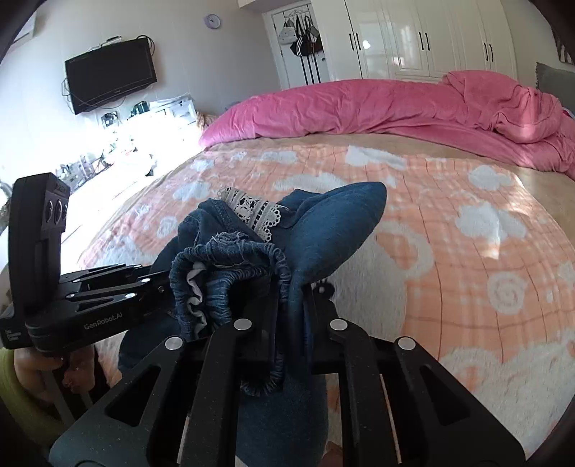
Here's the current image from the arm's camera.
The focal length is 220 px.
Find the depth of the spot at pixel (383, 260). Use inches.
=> 9.7 inches
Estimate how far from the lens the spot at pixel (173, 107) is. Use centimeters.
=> 134.0 centimeters
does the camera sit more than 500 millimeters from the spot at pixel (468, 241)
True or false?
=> false
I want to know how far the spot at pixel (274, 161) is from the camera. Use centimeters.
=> 57.7 centimeters
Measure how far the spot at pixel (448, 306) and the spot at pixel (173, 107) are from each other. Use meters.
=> 1.859 meters
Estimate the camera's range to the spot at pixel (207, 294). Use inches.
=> 4.2 inches
